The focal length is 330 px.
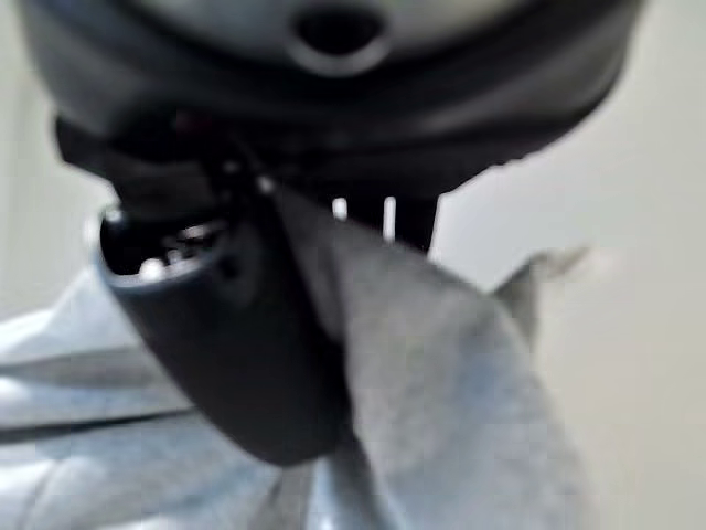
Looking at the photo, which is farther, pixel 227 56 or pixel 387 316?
pixel 387 316

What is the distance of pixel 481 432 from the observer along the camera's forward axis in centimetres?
7.4

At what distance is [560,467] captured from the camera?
69 mm

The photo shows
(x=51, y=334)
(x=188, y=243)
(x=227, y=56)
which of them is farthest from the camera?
(x=51, y=334)

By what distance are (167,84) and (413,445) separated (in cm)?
8.1

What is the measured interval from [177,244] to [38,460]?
100mm

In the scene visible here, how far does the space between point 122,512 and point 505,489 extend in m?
0.114

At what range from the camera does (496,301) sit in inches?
3.50

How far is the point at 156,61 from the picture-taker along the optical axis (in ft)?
0.142

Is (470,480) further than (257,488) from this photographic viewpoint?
No

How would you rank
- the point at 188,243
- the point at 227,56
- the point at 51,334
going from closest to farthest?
the point at 227,56 < the point at 188,243 < the point at 51,334

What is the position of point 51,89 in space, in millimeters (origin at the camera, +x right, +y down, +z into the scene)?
(-45, -28, 49)

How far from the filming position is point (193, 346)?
0.067m

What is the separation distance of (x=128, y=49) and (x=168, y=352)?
5.1cm

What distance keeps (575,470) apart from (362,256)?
2.56 inches

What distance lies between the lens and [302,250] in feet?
0.268

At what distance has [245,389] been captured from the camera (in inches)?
2.90

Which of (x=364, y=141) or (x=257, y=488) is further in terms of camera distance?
(x=257, y=488)

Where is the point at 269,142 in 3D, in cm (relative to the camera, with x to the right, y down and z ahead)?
(-1.4, -2.2, 5.6)

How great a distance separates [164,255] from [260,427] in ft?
0.147

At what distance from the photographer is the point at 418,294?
0.078 m

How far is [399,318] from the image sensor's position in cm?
7.8

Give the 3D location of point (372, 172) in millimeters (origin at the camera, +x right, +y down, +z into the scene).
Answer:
(4, -21, 66)
